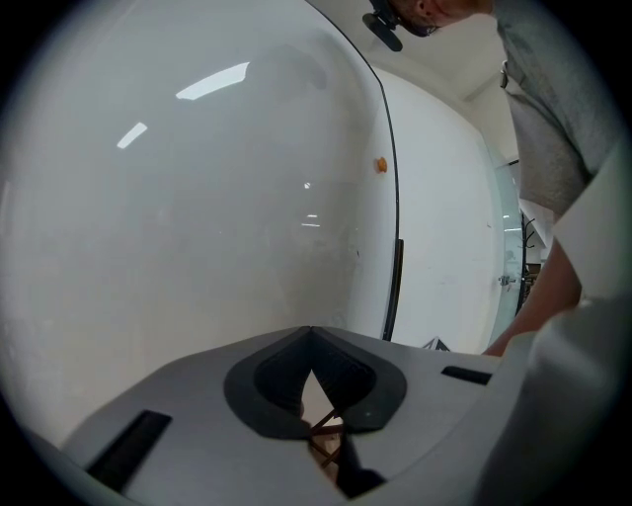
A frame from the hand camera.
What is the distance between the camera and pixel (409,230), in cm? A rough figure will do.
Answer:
About 62 centimeters from the camera.
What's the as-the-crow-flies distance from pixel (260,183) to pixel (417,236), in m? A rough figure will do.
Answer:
About 0.74 meters.
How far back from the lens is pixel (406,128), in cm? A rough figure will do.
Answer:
62 centimeters or so.
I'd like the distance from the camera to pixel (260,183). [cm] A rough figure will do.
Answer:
Somewhere near 10 centimeters.
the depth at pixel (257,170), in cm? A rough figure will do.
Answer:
9 centimeters.
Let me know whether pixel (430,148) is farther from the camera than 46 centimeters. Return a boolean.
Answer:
True
